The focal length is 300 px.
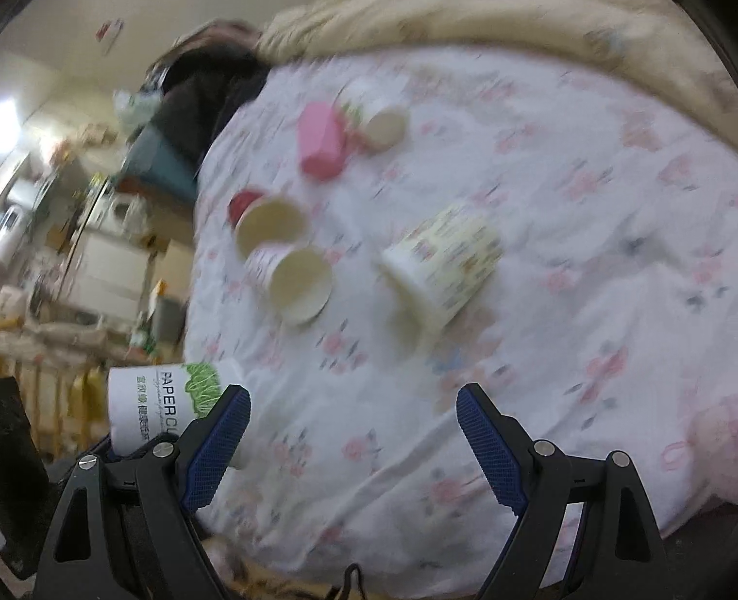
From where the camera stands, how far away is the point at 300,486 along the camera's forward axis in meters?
0.22

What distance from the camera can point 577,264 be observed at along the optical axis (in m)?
0.17

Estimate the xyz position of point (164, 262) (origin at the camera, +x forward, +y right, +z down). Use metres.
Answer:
(2.037, -1.680, -0.322)

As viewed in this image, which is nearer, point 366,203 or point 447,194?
point 447,194

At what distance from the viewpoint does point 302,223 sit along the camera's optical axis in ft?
1.02

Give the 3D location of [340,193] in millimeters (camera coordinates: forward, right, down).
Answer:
(327, -32, -122)

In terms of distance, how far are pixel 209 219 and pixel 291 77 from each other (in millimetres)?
411

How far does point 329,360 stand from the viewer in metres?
0.27

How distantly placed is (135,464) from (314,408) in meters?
0.20

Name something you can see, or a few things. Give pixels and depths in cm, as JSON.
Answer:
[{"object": "flowered bed sheet", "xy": [560, 325], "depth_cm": 16.9}]

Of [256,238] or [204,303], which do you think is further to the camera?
[204,303]

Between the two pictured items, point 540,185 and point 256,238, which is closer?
point 540,185

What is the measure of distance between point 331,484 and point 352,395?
0.261 ft

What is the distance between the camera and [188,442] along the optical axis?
0.07 m

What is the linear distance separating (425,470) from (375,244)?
0.20 metres

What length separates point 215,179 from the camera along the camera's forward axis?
51.3 cm

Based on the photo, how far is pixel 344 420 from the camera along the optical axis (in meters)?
0.23

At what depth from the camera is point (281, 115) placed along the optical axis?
47.9 centimetres
